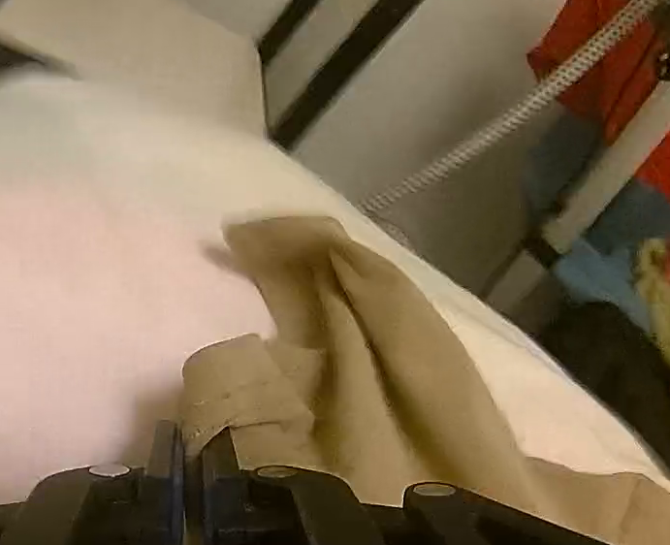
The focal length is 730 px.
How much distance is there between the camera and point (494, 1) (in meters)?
1.27

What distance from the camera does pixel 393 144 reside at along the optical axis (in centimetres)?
144.7

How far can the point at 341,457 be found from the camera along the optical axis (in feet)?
0.55

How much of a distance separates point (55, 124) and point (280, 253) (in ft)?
0.29

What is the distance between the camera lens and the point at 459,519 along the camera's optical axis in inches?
3.61

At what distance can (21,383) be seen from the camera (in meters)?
0.16

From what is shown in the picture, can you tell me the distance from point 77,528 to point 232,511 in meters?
0.03

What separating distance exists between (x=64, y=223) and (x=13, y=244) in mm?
20

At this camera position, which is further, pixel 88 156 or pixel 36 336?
pixel 88 156

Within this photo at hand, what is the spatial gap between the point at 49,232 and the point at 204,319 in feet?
0.17

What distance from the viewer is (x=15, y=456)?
149mm

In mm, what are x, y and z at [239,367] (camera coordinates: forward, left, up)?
(172, 23, -23)

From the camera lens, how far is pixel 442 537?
3.40 inches

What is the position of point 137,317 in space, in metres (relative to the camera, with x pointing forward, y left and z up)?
(0.196, 0.055, -0.013)

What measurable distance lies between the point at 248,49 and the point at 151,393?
2.743ft

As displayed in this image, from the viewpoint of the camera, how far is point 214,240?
236 millimetres

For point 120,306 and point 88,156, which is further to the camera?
point 88,156

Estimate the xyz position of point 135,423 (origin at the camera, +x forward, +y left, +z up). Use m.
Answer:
(0.174, 0.049, -0.038)

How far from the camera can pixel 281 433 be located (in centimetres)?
16.3

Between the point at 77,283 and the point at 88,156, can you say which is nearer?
the point at 77,283

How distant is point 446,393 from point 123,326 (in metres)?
0.09
